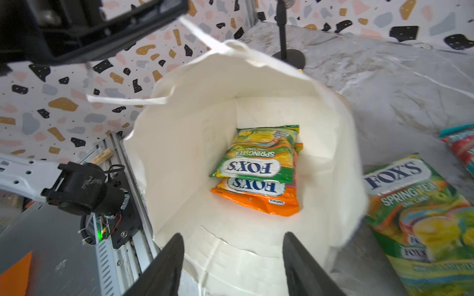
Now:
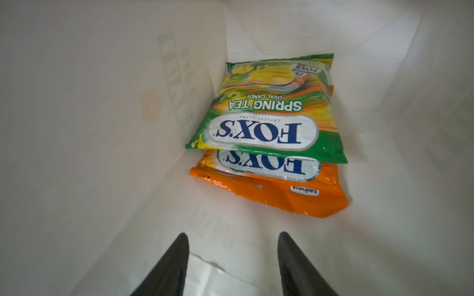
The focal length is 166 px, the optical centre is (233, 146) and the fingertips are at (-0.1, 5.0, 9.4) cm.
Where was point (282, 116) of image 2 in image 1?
[263, 159]
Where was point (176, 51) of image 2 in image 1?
[208, 126]
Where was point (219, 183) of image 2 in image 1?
[227, 196]
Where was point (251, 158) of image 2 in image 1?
[246, 183]
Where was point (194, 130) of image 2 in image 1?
[214, 167]
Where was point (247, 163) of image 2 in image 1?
[244, 186]
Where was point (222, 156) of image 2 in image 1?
[230, 182]
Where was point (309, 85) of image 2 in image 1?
[280, 143]
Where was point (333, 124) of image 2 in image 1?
[290, 163]
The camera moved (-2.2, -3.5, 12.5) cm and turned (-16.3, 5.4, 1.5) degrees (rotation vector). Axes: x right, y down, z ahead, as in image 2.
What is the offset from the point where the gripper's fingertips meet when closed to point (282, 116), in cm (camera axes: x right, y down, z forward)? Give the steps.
Same point in image 1: (263, 159)
Lens distortion: small
With the camera's turn undone = (263, 159) rotated by (16.3, -5.4, -1.5) degrees = (247, 111)
Shift in x = 247 − 282 = -35 px
Pixels from centre = 247 − 233 = 14 px
Depth = (focal length × move right − pixels from centre × move ahead) / shift = (166 × (-2.2) − 14 × 12.5) / (-35) = (-365.2 − 175) / (-35) = -540.2 / (-35) = 15.4 cm
Right of the camera ≈ 4.6 cm
Down from the camera ≈ -2.6 cm
From the fingertips = (right, down, depth) − fingertips = (4.6, -2.6, 15.4) − (-0.1, 5.0, 9.4) = (4.7, -7.6, 6.0) cm
Would closing now pinch that exact spot? no
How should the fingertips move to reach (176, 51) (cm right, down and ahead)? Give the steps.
Same point in image 1: (208, 126)
Lens distortion: small, but non-square pixels can throw off triangulation
Depth by eye ≈ 14.8 cm
Right of the camera ≈ -5.0 cm
Down from the camera ≈ -7.9 cm
From the fingertips = (right, down, depth) − fingertips = (-5.0, -7.9, 14.8) − (-0.1, 5.0, 9.4) = (-4.9, -12.9, 5.4) cm
Would closing now pinch that exact spot? no
